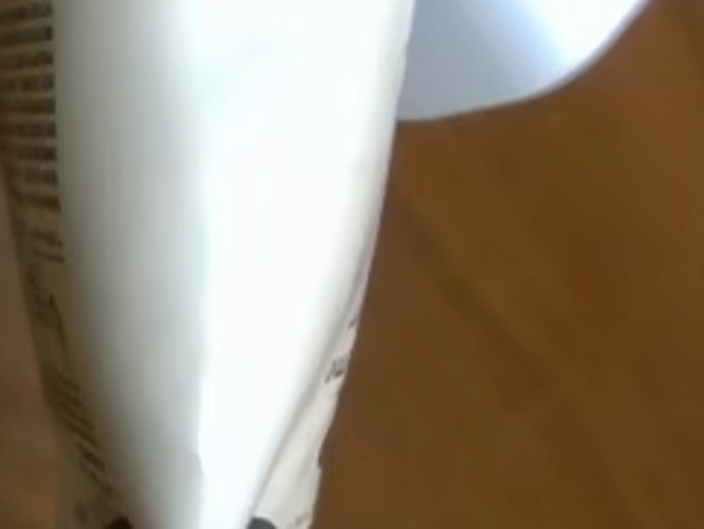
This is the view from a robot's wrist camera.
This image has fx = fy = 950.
point <293, 162>-point <457, 419> closer to camera = Point <293, 162>
camera depth of point <167, 223> = 8.3 cm
3D dist point <167, 223> to point <293, 162> = 1.3 cm
Euclidean point <264, 232>–point <205, 480> = 2.3 cm
viewer distance to point <205, 296> = 8.3 cm
